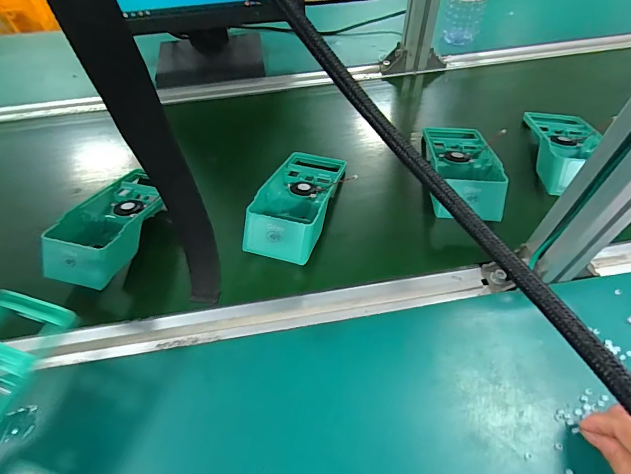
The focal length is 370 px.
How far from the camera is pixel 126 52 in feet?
0.516

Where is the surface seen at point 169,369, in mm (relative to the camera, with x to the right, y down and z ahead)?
(-143, 130, 364)

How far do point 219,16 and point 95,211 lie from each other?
0.392m

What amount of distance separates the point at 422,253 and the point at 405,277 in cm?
4.2

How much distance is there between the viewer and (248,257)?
431 mm

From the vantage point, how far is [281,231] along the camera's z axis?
1.321 ft

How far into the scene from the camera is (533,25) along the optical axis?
2.206 feet

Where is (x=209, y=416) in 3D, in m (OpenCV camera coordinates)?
(-0.096, 0.162, 0.335)

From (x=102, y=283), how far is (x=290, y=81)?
1.529 ft

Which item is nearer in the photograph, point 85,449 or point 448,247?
point 85,449

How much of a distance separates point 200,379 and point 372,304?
7.40 inches

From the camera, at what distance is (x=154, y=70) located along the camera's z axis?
66.6 cm

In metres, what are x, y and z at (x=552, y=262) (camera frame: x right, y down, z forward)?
(0.231, 0.025, 0.360)

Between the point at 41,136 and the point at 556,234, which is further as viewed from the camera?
the point at 41,136

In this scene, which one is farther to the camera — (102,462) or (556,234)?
(556,234)

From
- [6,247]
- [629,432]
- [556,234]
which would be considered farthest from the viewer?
[6,247]

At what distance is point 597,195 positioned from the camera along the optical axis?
0.297 meters

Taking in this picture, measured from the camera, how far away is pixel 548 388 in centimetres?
33.7

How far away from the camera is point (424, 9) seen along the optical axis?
0.592 metres

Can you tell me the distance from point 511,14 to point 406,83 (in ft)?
0.735

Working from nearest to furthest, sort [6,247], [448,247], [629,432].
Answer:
[629,432] < [448,247] < [6,247]

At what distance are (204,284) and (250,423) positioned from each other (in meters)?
0.145

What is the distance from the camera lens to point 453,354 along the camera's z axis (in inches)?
14.24
